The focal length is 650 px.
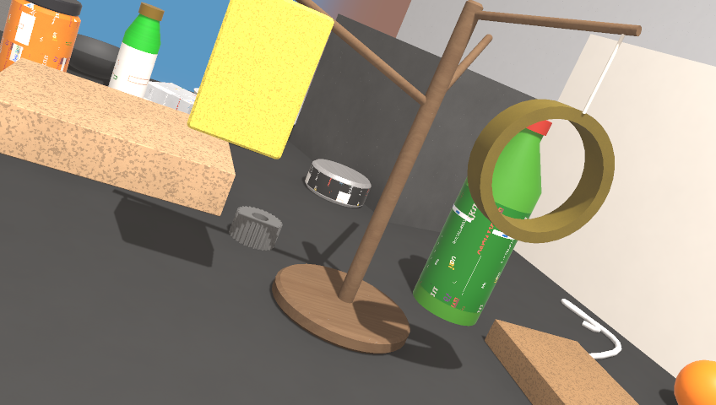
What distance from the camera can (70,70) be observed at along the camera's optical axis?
937 millimetres

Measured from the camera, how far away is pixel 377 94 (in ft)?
2.998

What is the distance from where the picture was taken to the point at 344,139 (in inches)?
37.70

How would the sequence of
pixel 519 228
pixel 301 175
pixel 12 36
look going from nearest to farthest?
pixel 519 228, pixel 12 36, pixel 301 175

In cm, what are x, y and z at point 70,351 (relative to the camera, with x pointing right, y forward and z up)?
(-15.8, 35.7, -8.2)

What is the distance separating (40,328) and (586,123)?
13.61 inches

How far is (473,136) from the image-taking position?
2.856ft

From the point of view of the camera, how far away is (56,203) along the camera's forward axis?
51.9 centimetres

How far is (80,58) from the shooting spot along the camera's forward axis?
916 mm

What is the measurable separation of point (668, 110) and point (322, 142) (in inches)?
26.45

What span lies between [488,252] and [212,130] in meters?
0.289

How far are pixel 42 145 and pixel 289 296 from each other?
266 mm

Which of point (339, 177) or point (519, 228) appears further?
point (339, 177)

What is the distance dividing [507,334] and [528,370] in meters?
0.046

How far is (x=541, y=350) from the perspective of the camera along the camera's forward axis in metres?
0.573

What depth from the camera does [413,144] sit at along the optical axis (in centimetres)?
49.4

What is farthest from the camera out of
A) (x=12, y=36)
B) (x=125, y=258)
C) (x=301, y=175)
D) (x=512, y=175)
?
(x=301, y=175)

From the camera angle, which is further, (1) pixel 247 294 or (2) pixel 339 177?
(2) pixel 339 177

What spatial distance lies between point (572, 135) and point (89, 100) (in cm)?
104.8

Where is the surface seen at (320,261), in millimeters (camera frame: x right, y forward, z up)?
(-36, 629, -58)

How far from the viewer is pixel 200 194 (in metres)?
0.622

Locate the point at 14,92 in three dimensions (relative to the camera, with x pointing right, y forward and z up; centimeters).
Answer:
(-30.9, 58.7, 9.9)

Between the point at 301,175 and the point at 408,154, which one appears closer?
the point at 408,154
